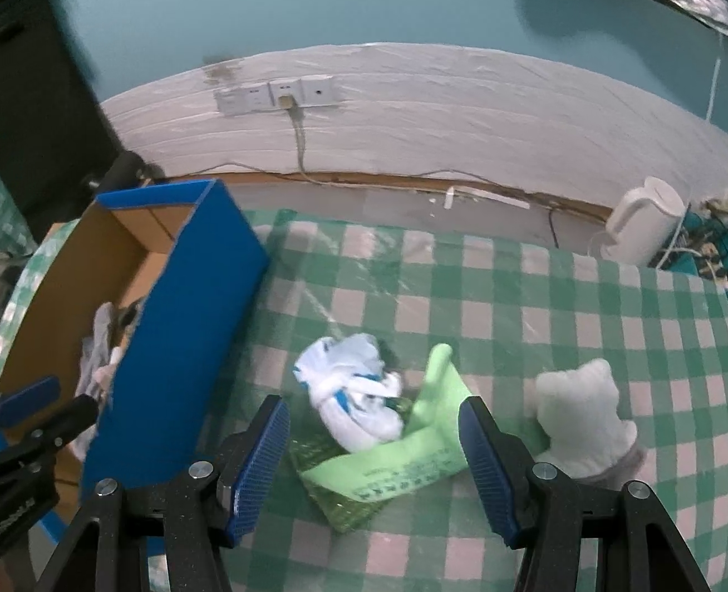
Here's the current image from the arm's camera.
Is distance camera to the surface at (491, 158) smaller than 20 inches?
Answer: No.
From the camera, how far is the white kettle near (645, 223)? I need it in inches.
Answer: 22.1 inches.
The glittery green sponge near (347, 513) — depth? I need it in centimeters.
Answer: 21.9 centimeters.
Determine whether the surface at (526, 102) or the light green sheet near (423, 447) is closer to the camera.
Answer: The light green sheet near (423, 447).
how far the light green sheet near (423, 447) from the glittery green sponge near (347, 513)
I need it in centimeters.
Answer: 7.7 centimeters.
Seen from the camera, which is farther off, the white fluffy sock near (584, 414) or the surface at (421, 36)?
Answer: The surface at (421, 36).
